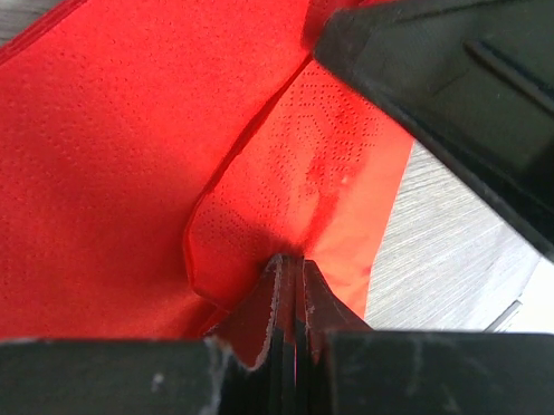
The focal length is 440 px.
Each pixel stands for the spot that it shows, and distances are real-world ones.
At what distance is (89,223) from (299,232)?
6.9 centimetres

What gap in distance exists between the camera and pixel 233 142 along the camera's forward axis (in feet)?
0.373

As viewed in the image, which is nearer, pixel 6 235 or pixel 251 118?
pixel 6 235

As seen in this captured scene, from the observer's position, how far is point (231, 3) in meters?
0.095

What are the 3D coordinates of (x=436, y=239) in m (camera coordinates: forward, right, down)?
(0.260, 0.097, 0.019)

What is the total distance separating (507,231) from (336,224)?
29.7 centimetres

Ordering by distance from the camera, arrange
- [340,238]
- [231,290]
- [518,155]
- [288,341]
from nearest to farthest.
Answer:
[288,341] < [518,155] < [231,290] < [340,238]

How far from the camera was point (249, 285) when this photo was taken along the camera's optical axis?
5.56 inches

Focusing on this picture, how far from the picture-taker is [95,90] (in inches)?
3.30

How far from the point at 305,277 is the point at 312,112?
1.86 inches

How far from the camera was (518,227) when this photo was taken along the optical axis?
0.094 metres

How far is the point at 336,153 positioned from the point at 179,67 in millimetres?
64

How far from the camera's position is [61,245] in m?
0.094

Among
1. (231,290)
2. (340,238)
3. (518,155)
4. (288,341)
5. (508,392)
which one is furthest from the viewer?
(340,238)

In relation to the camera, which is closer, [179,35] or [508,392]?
[508,392]

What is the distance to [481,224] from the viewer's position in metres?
0.315

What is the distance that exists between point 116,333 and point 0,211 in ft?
0.153

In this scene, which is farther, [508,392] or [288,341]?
[288,341]

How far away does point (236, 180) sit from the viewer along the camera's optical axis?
4.66 inches

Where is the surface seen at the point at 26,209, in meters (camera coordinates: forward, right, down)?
(0.085, -0.047, 0.000)

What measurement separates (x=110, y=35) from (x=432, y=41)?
6.7 cm

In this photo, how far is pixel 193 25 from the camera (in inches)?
3.59

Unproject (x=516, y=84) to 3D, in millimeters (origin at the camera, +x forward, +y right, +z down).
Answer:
(91, 52, -27)
